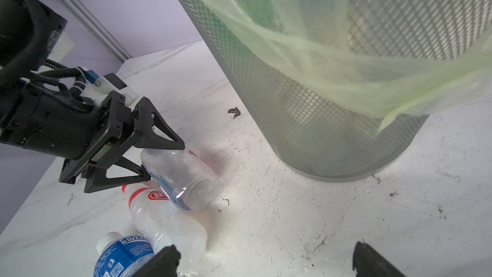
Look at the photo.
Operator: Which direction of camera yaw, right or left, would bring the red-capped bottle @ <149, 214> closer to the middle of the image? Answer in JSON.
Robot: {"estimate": "left"}
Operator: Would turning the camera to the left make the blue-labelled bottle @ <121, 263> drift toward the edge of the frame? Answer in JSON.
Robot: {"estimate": "no"}
